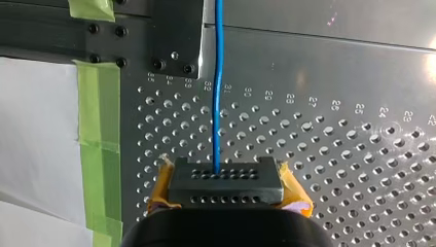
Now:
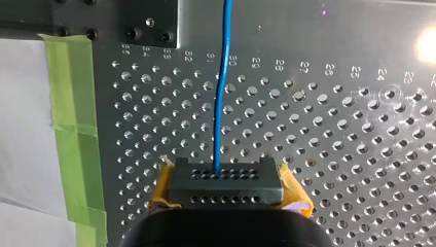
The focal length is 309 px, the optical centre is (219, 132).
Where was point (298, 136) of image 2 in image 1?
[305, 162]
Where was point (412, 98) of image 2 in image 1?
[411, 134]
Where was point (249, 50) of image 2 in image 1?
[262, 84]
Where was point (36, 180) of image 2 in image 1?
[59, 190]
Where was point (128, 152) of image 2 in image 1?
[146, 169]
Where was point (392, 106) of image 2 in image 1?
[392, 141]
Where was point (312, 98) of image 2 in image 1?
[318, 129]
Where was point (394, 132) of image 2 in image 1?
[393, 164]
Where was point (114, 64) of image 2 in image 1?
[139, 89]
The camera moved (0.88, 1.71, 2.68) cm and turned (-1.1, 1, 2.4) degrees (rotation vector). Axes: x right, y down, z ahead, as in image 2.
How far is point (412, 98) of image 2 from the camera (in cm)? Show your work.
In image 1: (411, 134)
Lens distortion: small
Corrected for the turn = (411, 134) rotated by (1.1, -1, -2.4) degrees = (403, 120)
Shift in y = 120 - 98 = 22 px
Pixels from centre = 120 - 132 = -12 px
Depth = (focal length × move down - pixels from centre × move ahead) / shift = (309 × 1.71 - (-12) × 2.68) / 22 = (528.39 - (-32.16)) / 22 = 560.55 / 22 = 25.5 cm
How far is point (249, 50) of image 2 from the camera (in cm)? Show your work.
In image 1: (262, 84)
Lens distortion: small
Corrected for the turn = (262, 84) rotated by (1.1, -1, -2.4) degrees = (254, 76)
Shift in y = 76 - 50 = 26 px
Pixels from centre = 76 - 132 = -56 px
Depth = (focal length × move down - pixels from centre × move ahead) / shift = (309 × 1.71 - (-56) × 2.68) / 26 = (528.39 - (-150.08)) / 26 = 678.47 / 26 = 26.1 cm
